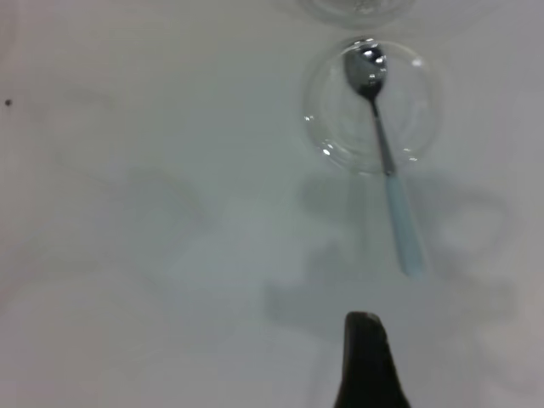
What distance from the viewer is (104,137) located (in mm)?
338

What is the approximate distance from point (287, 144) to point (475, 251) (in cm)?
13.9

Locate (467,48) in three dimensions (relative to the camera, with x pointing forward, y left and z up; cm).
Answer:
(33.7, -12.9, 10.4)

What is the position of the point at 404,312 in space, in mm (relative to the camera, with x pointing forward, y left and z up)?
(334, -87, -66)

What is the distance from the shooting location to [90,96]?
339 mm

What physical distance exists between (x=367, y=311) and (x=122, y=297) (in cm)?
15.8

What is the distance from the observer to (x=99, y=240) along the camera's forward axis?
0.337m

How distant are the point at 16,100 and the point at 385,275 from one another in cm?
26.4

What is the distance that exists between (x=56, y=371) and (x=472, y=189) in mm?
292

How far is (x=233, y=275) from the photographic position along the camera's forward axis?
0.336 meters

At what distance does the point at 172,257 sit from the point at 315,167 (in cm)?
11.0

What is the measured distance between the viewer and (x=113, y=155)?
0.338 meters

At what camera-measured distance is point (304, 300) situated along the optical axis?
0.335 metres

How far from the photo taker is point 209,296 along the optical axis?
335mm

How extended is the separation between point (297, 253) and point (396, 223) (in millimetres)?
67

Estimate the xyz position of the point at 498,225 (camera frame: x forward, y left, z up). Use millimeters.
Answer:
(334, -148, -11)

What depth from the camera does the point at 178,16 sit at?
340 millimetres

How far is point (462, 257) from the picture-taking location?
1.096 ft
